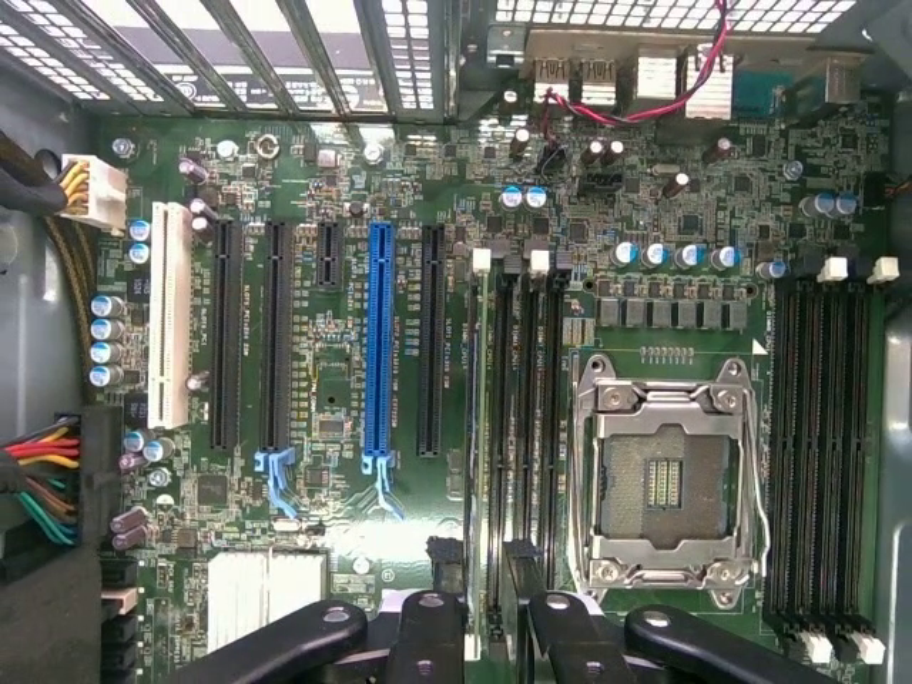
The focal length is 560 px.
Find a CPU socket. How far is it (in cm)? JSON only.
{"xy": [663, 488], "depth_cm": 22.6}
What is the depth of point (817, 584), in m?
0.227
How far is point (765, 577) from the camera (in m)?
0.229
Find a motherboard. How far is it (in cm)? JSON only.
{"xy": [442, 331], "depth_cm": 22.4}
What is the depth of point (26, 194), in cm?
17.2
